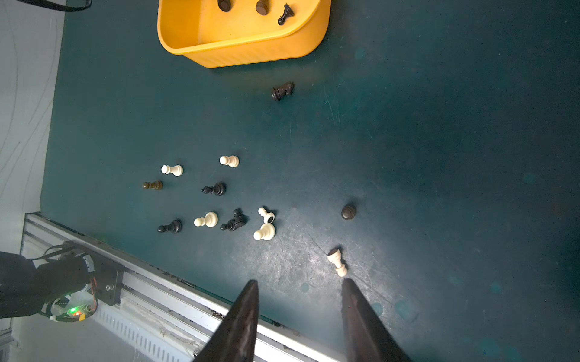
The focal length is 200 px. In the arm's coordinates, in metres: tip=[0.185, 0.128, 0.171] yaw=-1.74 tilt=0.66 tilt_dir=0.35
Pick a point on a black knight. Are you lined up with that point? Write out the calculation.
Black knight: at (281, 90)
Where the gripper would land if lowered vertically: (343, 235)
Error right in the image: about -0.078 m
Error up in the image: about 0.182 m
Image right, in the arm's axes = (cos(yaw), sin(yaw)) = (cos(-1.74), sin(-1.74)) = (-0.168, -0.986)
Image up, in the arm's axes = (-sin(yaw), cos(yaw)) = (0.986, -0.168)
Move = error right * image right + error up * image up = -0.078 * (-0.168, -0.986) + 0.182 * (0.986, -0.168) = (0.193, 0.046) m
Target = tip + move = (0.185, 0.128) + (0.193, 0.046) = (0.378, 0.174) m
Length of the move = sqrt(0.193^2 + 0.046^2) = 0.198 m
Lined up (within 0.02 m)? 0.198 >= 0.02, so no
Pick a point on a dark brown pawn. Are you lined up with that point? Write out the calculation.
Dark brown pawn: at (349, 211)
Where the gripper would land if lowered vertically: (343, 235)
Error right in the image: about 0.009 m
Error up in the image: about 0.029 m
Image right, in the arm's axes = (cos(yaw), sin(yaw)) = (cos(-1.74), sin(-1.74)) = (-0.168, -0.986)
Image up, in the arm's axes = (-sin(yaw), cos(yaw)) = (0.986, -0.168)
Move = error right * image right + error up * image up = 0.009 * (-0.168, -0.986) + 0.029 * (0.986, -0.168) = (0.027, -0.014) m
Target = tip + move = (0.185, 0.128) + (0.027, -0.014) = (0.212, 0.114) m
Length of the move = sqrt(0.027^2 + (-0.014)^2) = 0.030 m
Lined up (within 0.02 m)? 0.030 >= 0.02, so no
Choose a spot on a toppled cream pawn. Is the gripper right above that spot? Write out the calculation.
Toppled cream pawn: at (335, 262)
Where the gripper would land if lowered vertically: (343, 235)
Error right in the image: about -0.008 m
Error up in the image: about -0.028 m
Image right, in the arm's axes = (cos(yaw), sin(yaw)) = (cos(-1.74), sin(-1.74)) = (-0.168, -0.986)
Image up, in the arm's axes = (-sin(yaw), cos(yaw)) = (0.986, -0.168)
Move = error right * image right + error up * image up = -0.008 * (-0.168, -0.986) + (-0.028) * (0.986, -0.168) = (-0.026, 0.013) m
Target = tip + move = (0.185, 0.128) + (-0.026, 0.013) = (0.159, 0.141) m
Length of the move = sqrt((-0.026)^2 + 0.013^2) = 0.029 m
Lined up (within 0.02 m)? 0.029 >= 0.02, so no
